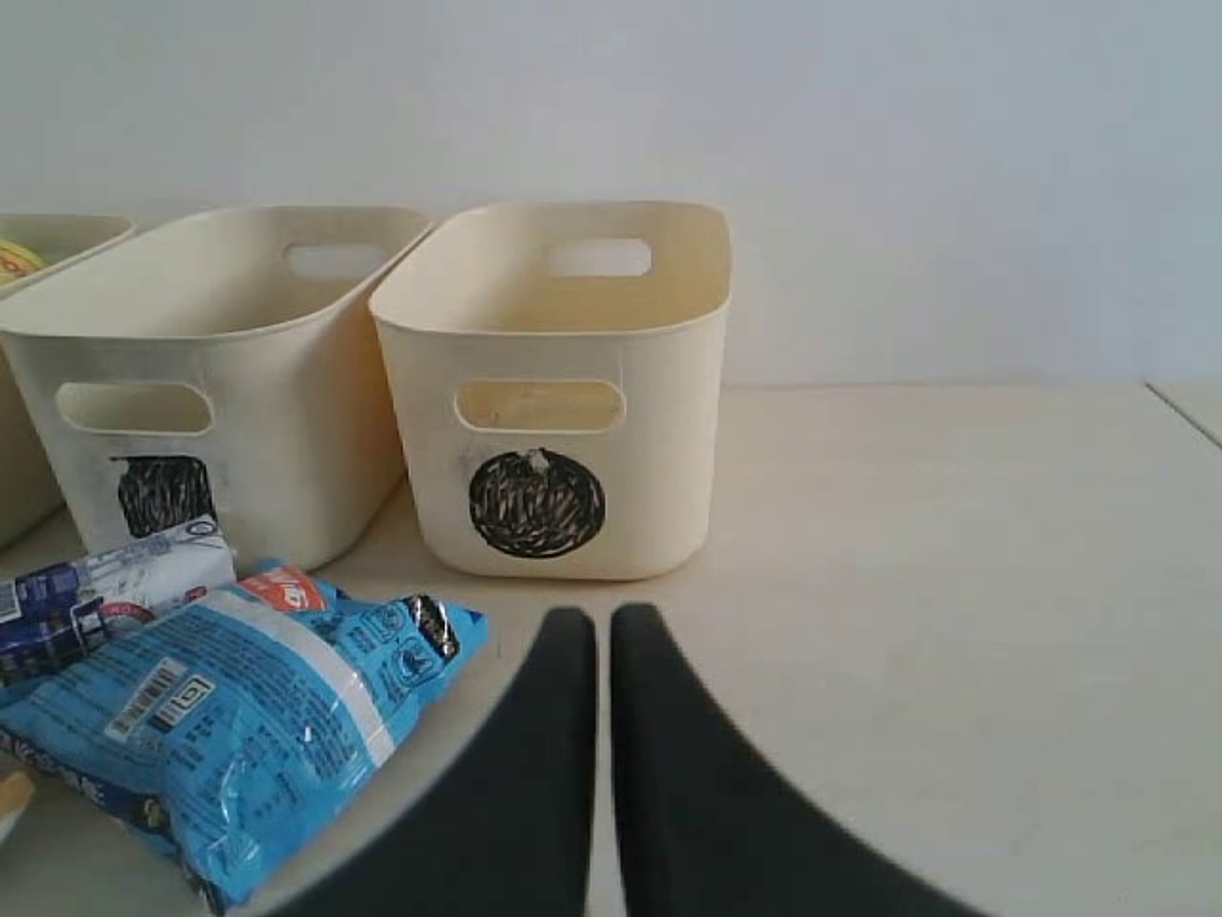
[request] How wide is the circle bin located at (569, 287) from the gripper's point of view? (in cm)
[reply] I'd put it at 16 centimeters.
